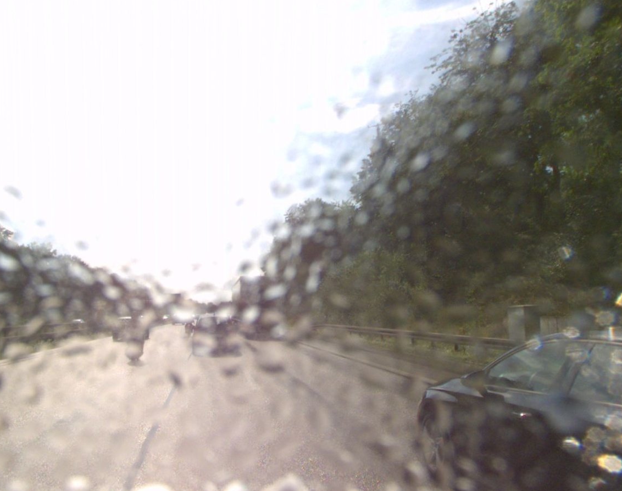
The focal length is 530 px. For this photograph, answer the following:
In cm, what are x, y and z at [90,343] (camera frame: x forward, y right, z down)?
(2773, -1235, 533)

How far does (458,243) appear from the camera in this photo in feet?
99.8

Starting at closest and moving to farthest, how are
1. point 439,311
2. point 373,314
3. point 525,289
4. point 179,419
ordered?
1. point 179,419
2. point 525,289
3. point 439,311
4. point 373,314

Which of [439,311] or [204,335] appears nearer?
[204,335]

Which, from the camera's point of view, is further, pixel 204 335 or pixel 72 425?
pixel 204 335

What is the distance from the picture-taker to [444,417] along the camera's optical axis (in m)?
5.00

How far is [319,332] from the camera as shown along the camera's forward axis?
4014 cm

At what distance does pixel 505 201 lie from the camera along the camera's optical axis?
3647 centimetres

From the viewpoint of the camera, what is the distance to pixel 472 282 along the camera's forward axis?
2816 centimetres

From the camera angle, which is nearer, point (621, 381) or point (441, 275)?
point (621, 381)

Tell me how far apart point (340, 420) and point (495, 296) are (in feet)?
69.3

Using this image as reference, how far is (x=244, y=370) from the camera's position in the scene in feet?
46.4

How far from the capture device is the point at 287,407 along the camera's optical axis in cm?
855

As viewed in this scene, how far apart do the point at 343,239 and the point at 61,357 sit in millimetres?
53946

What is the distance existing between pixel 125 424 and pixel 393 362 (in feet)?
37.6

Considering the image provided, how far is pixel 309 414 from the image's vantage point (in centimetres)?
792

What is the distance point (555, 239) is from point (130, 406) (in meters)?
22.4

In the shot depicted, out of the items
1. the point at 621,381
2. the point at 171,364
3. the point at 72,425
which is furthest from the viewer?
the point at 171,364

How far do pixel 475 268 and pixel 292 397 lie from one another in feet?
75.0

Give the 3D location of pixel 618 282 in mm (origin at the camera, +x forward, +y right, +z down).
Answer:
(18699, 9109, 1253)

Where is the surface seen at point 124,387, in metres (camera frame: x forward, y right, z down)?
(10.41, -3.89, 2.91)

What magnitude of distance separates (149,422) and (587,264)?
723 inches

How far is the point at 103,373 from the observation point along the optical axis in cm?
1312
